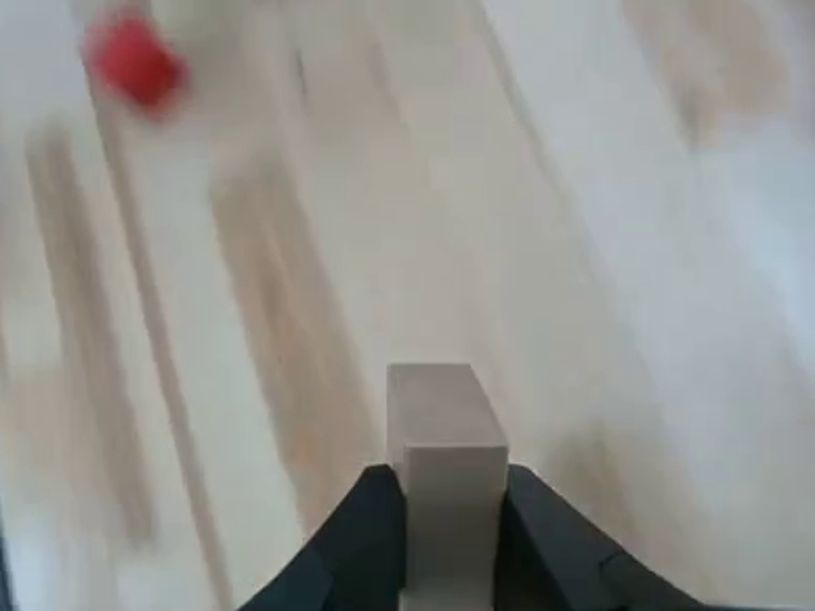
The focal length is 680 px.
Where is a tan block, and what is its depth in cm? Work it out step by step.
Pixel: (444, 473)
Opposite edges: (404, 492), (505, 492)
Size in the image = 505 - 404 = 101 px
True size ~ 1.4 cm
Depth = focal length * true size / size in the image = 680 * 1.4 / 101 = 9.4 cm
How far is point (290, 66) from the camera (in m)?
0.289
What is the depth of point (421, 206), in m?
0.258
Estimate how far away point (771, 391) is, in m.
0.208
